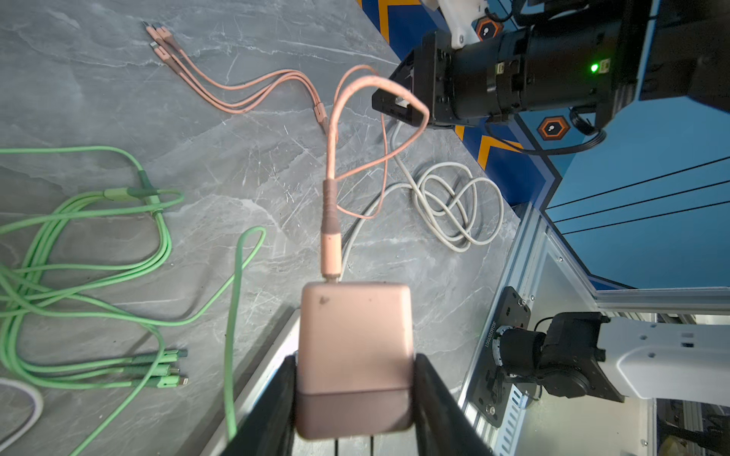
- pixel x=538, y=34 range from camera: 0.18 meters
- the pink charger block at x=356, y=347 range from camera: 0.09 meters
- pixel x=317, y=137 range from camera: 0.35 meters
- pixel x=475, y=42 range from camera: 0.24 meters
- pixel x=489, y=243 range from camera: 0.47 meters
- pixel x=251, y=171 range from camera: 0.30 meters
